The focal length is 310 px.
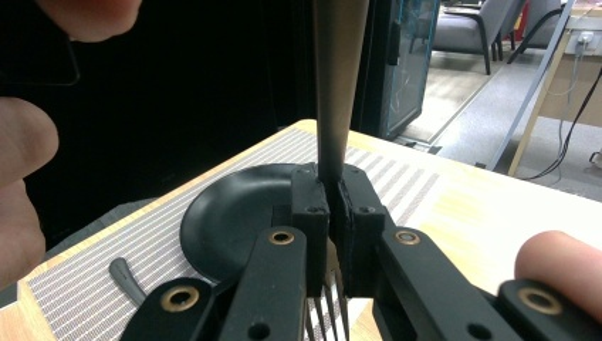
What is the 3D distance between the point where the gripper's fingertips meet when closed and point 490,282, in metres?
0.280

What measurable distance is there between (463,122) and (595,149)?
681 mm

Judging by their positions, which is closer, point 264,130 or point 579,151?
point 264,130

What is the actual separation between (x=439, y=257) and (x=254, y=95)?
142.4 cm

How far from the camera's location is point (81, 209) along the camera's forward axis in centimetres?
103.3

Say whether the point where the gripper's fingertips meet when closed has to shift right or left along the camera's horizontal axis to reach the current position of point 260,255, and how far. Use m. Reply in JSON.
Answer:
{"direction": "left", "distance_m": 0.017}

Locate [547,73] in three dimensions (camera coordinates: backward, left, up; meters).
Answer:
(-1.264, -1.024, 0.402)

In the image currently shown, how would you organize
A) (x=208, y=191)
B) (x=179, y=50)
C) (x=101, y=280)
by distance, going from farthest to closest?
1. (x=179, y=50)
2. (x=208, y=191)
3. (x=101, y=280)

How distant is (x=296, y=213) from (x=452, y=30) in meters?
3.321

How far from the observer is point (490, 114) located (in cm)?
215.7

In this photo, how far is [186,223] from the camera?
0.356 m

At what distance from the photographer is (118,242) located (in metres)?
0.372

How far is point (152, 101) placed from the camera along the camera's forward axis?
1079 millimetres

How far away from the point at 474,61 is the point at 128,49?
338.6 centimetres

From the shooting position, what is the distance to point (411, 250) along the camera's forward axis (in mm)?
68

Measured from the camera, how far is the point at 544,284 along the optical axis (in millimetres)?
62

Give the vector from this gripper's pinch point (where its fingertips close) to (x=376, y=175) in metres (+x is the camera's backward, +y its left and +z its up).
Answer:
(-0.351, -0.107, -0.001)

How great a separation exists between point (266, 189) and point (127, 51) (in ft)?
2.717

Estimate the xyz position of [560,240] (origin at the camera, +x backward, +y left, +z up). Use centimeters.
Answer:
(-6.3, -5.4, -1.5)

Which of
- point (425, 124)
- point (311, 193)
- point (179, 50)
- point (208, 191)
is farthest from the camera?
point (425, 124)

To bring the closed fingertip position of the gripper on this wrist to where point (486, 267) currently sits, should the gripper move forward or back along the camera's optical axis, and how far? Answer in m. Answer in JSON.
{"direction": "forward", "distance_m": 0.203}

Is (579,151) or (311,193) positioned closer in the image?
(311,193)

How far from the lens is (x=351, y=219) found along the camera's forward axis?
0.080 meters

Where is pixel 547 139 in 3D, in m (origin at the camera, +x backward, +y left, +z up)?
(-1.739, -1.408, 0.173)

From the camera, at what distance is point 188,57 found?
111.9cm

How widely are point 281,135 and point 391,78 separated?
108.1 cm

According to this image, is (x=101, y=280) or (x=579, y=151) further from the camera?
(x=579, y=151)
